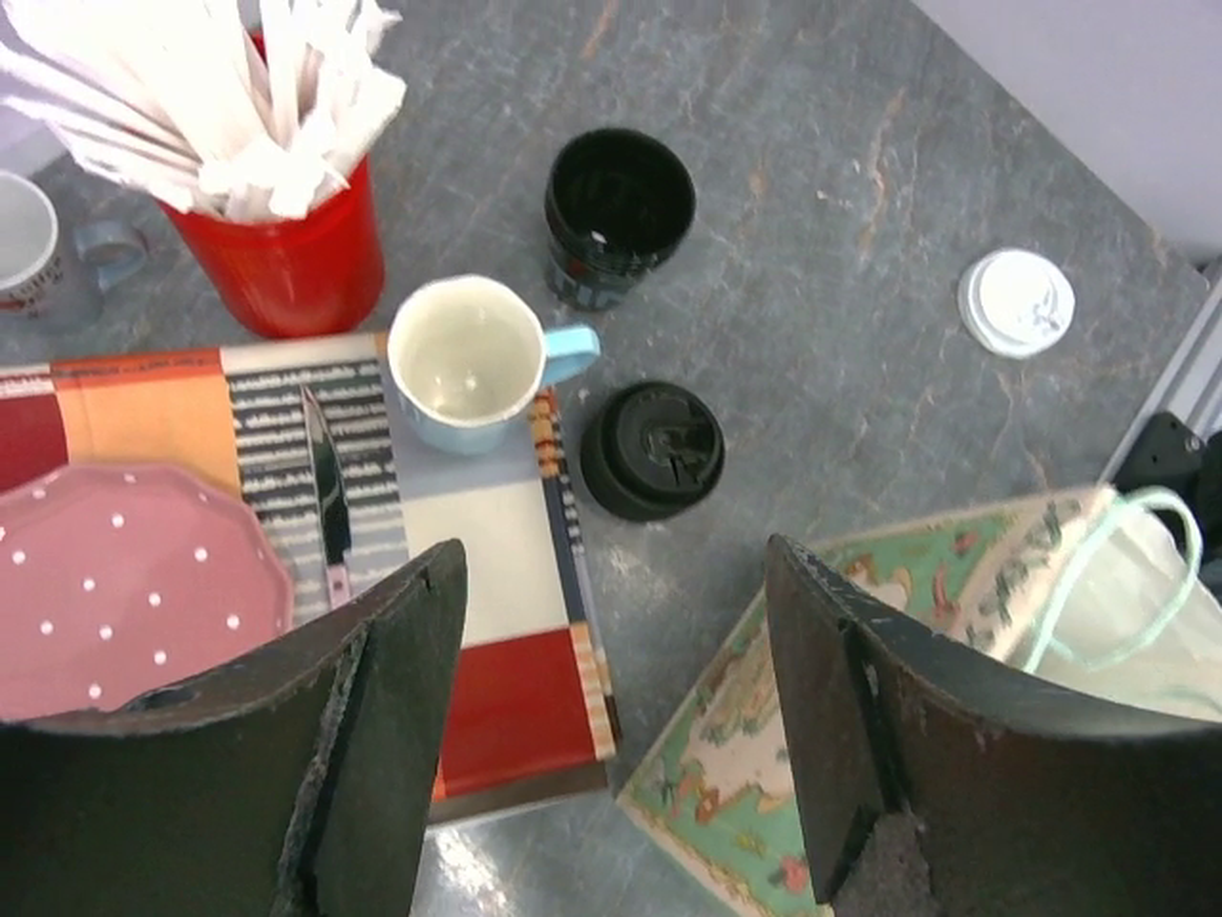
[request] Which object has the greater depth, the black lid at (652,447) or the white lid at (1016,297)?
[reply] the white lid
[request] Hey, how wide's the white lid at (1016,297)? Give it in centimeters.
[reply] 9.0 cm
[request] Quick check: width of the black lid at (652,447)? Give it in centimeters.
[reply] 9.3 cm
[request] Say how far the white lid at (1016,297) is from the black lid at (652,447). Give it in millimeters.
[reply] 351 mm
